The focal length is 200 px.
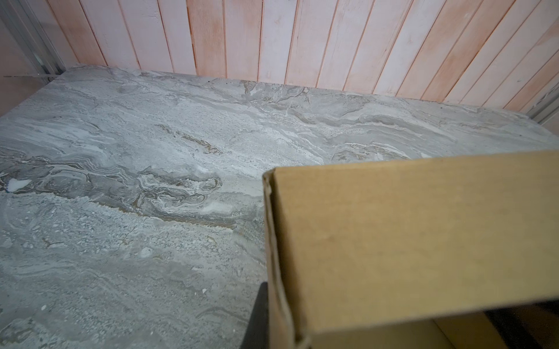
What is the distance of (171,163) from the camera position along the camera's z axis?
273 mm

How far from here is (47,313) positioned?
0.158 m

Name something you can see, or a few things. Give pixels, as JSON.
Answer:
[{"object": "wide cardboard panel", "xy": [408, 235]}]

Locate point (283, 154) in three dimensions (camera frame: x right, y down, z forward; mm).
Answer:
(15, -37, 310)

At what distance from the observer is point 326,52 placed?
0.429 m

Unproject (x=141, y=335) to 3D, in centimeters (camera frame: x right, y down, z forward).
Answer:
(-10.6, 11.7, 15.7)

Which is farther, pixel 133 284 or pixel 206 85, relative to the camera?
pixel 206 85

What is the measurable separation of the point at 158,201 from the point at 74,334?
0.401 ft

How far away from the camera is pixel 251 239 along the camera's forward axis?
0.218m

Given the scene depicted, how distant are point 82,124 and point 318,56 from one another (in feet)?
1.476

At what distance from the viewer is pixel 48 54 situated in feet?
1.279

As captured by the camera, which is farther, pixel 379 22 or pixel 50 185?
pixel 379 22

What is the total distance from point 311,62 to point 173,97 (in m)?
0.302

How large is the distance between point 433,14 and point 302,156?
15.55 inches

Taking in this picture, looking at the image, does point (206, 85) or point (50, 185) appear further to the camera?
point (206, 85)

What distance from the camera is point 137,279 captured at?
0.182 m

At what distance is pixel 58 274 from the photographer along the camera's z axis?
176 millimetres

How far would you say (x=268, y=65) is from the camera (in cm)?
44.1
